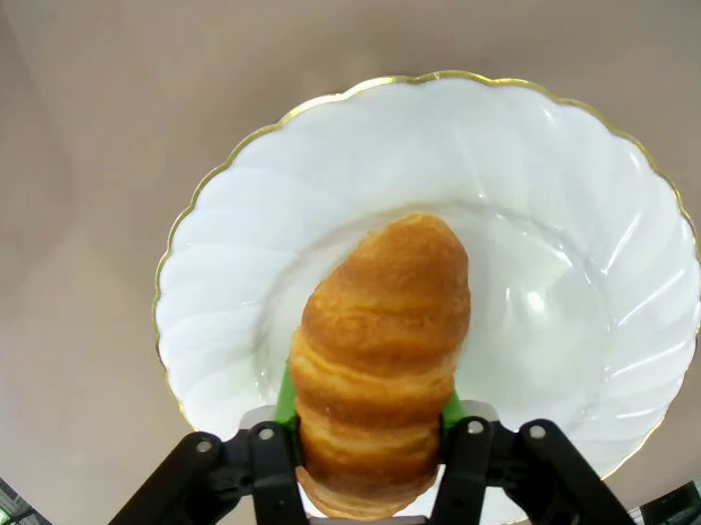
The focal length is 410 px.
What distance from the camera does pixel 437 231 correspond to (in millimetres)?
106

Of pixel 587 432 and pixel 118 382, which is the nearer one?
pixel 587 432

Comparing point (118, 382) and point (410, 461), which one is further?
point (118, 382)

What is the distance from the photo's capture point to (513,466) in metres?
0.093

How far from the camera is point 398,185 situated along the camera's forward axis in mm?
114

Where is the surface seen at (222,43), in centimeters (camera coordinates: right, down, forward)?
(-4.0, -6.9, 11.1)

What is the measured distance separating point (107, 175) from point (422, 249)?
0.397ft

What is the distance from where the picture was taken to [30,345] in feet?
0.621

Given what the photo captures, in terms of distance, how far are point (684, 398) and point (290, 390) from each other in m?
0.196

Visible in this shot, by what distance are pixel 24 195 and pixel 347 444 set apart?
17.7cm

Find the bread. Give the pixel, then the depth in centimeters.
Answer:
(382, 352), 9.8 centimeters

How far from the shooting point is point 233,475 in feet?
0.301

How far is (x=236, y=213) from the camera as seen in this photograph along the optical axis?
4.76 inches

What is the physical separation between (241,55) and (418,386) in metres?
0.110

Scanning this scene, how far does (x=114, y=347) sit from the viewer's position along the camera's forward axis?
0.574 feet

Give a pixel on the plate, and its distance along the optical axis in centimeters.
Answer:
(573, 216), 11.1 centimeters

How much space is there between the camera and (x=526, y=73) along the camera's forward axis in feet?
0.343

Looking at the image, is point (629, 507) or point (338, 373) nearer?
point (338, 373)

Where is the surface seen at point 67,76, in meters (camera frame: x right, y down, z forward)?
(-0.110, -0.073, 0.119)
